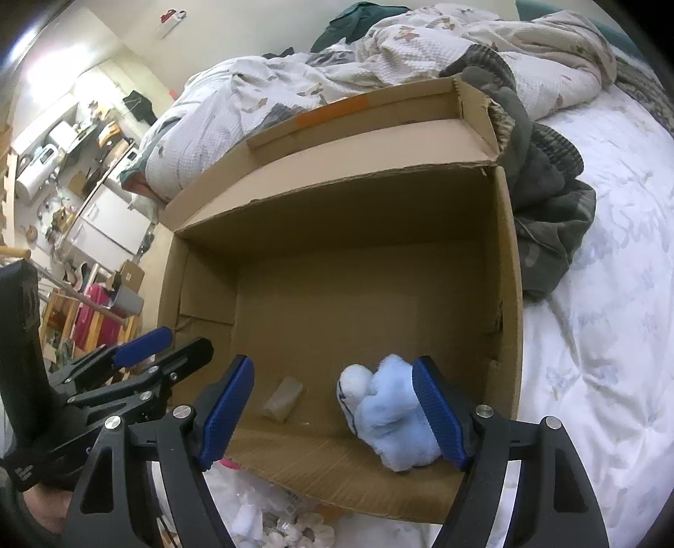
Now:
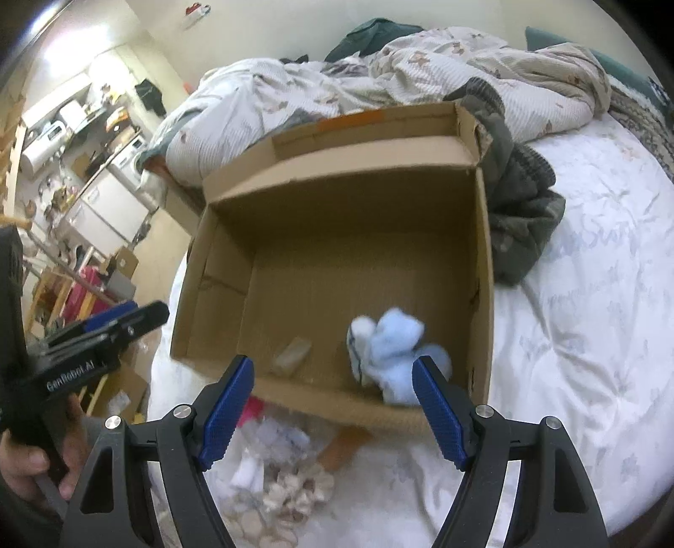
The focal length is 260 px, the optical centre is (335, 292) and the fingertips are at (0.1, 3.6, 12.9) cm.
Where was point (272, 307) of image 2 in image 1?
[260, 341]
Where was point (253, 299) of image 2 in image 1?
[239, 331]
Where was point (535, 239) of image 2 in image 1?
[566, 247]
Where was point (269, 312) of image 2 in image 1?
[257, 346]
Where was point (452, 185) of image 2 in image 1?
[463, 187]
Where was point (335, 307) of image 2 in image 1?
[328, 341]
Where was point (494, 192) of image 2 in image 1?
[514, 188]
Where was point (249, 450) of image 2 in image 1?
[246, 498]
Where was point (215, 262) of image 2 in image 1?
[189, 298]
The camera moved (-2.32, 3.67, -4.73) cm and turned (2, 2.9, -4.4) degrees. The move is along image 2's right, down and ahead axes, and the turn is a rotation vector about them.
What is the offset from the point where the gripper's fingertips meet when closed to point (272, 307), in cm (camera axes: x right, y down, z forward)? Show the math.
Match in image 1: (260, 341)
Lens distortion: small
With the camera's turn undone = (260, 341) rotated by (-2, -2.9, 4.4) degrees = (241, 345)
Disparity in y = 345 - 307 = 38 px
Pixels from centre = 345 - 292 = 53 px
Depth = (focal length * move down - pixels from centre * move ahead) / disparity = (260 * 3.67 - 53 * (-4.73)) / 38 = (954.2 - (-250.69)) / 38 = 1204.89 / 38 = 31.7 cm
Right of the camera ~ -7.8 cm
Down from the camera ~ 1.9 cm
Offset = (right, down, depth) - fingertips = (-7.8, 1.9, 31.7) - (0.1, 3.6, 12.9) = (-7.9, -1.7, 18.8) cm
Would closing now pinch that exact spot? no
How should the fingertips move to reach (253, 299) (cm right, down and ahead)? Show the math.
Match in image 1: (239, 331)
Lens distortion: small
With the camera's turn undone = (239, 331) rotated by (-2, -2.9, 4.4) degrees = (220, 333)
Disparity in y = 333 - 299 = 34 px
Pixels from centre = 333 - 292 = 41 px
Depth = (focal length * move down - pixels from centre * move ahead) / disparity = (260 * 3.67 - 41 * (-4.73)) / 34 = (954.2 - (-193.93)) / 34 = 1148.13 / 34 = 33.8 cm
Right of the camera ~ -11.0 cm
Down from the camera ~ 0.9 cm
Offset = (right, down, depth) - fingertips = (-11.0, 0.9, 33.8) - (0.1, 3.6, 12.9) = (-11.1, -2.7, 20.9) cm
Would closing now pinch that exact spot? no
